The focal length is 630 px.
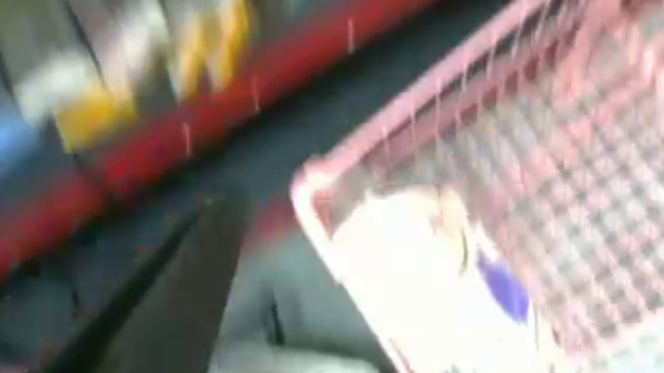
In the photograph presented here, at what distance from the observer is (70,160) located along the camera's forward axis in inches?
32.99

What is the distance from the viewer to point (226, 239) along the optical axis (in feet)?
0.411

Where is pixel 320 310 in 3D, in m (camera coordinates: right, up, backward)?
(-0.019, -0.240, -1.220)

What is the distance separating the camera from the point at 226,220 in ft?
0.413

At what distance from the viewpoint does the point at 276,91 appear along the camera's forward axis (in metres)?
0.808

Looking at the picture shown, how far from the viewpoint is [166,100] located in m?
0.811

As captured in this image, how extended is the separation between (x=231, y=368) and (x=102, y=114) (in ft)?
1.373

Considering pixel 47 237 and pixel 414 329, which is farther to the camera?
pixel 47 237

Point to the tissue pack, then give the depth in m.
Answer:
(441, 310), 0.421 m

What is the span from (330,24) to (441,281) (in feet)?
1.399

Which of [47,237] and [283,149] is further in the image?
[283,149]

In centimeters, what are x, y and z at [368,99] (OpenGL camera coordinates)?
(6.8, 15.5, -114.2)

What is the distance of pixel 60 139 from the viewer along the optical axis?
840 millimetres

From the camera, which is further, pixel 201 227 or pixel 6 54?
pixel 6 54

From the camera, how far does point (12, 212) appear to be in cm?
85.3

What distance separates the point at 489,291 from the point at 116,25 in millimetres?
552

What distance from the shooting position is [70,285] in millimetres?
1255

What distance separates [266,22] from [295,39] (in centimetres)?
4.1
